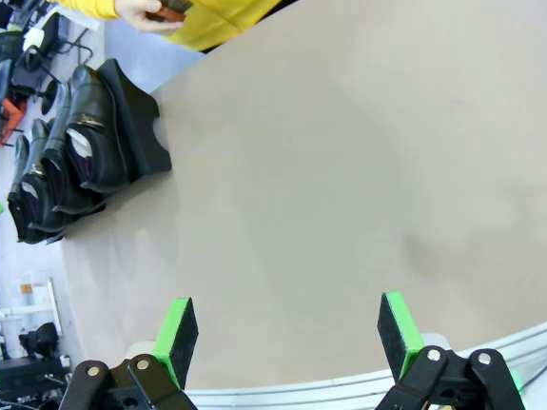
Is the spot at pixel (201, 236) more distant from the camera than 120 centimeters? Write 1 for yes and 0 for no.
0
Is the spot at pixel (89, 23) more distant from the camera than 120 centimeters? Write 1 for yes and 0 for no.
1
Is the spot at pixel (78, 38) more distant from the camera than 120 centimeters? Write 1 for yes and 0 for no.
1
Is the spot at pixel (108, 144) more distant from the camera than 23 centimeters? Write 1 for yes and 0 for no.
1
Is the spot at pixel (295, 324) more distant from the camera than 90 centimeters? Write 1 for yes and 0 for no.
0
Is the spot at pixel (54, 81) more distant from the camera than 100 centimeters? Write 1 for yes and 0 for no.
1
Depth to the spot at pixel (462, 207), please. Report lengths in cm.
39.6 centimeters
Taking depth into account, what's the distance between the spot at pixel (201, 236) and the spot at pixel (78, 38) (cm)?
307.1 centimeters
